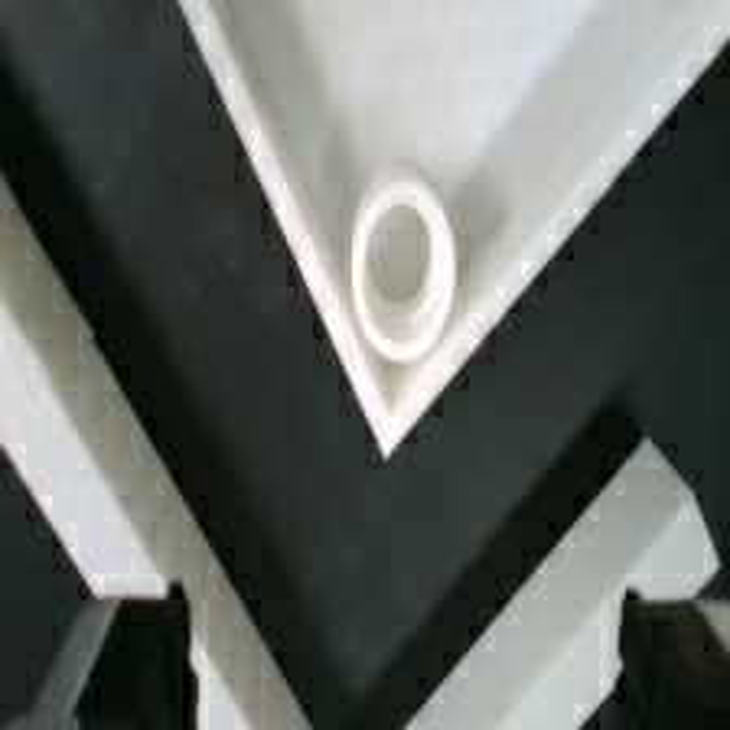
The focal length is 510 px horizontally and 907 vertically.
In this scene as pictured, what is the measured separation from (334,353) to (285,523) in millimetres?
44

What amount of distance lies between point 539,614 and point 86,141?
189 millimetres

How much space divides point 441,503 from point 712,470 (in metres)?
0.109

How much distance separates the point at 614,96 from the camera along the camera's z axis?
0.569ft

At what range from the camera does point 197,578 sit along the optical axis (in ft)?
0.614

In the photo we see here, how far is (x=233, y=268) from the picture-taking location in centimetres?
18.5

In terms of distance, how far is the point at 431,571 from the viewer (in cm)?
20.8

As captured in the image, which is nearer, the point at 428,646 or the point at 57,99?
the point at 57,99

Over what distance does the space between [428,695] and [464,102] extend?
136 millimetres

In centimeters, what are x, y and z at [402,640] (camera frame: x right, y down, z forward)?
(1.3, 6.5, 21.3)

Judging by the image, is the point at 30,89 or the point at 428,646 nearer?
the point at 30,89

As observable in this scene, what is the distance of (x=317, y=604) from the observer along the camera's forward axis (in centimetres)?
20.8

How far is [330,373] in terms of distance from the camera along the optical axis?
0.192 metres

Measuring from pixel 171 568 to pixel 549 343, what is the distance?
14.3cm

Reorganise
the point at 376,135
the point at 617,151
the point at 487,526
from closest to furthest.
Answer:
1. the point at 617,151
2. the point at 376,135
3. the point at 487,526

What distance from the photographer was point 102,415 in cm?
17.6

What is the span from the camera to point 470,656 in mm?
213

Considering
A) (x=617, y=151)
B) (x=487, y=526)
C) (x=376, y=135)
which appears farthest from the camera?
(x=487, y=526)

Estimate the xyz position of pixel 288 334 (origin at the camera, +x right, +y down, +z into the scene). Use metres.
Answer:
(-0.030, -0.005, 0.190)

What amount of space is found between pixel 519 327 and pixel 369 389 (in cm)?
6.5

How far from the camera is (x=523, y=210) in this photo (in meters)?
0.179

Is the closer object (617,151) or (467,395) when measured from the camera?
(617,151)

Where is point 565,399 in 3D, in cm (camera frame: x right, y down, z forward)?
(7.5, 0.9, 19.8)
